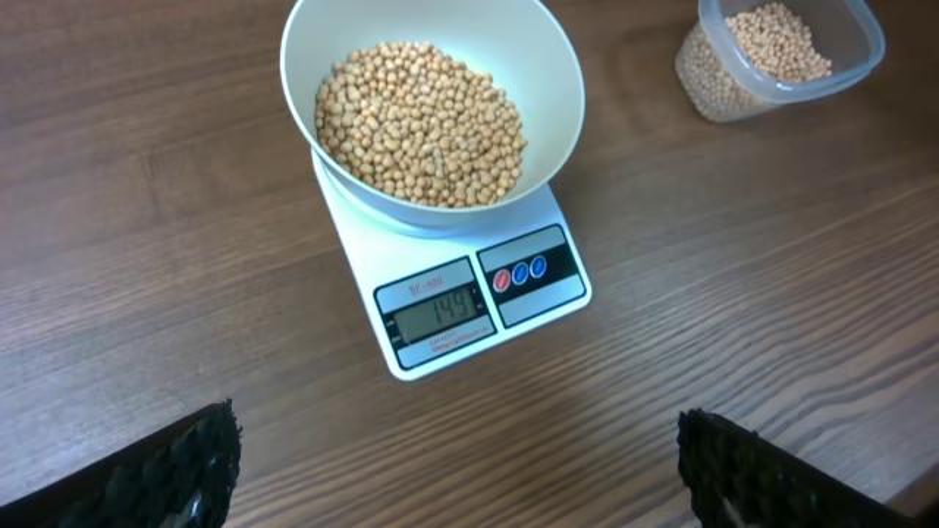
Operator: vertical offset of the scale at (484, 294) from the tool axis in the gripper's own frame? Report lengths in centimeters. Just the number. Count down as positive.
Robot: 8.6
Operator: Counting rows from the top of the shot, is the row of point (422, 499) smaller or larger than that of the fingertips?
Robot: larger
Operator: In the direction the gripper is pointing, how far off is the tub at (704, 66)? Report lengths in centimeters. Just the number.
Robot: 35.2
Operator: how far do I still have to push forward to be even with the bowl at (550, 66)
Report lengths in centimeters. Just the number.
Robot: 25.3
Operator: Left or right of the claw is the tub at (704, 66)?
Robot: right
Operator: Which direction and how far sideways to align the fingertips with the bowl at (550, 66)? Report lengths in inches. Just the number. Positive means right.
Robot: 2.0
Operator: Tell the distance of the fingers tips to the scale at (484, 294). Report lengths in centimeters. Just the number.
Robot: 22.5
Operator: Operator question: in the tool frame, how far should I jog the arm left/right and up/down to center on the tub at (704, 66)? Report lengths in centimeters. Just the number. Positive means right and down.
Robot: [19.2, -4.8]
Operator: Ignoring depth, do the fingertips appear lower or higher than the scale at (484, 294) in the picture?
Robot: lower
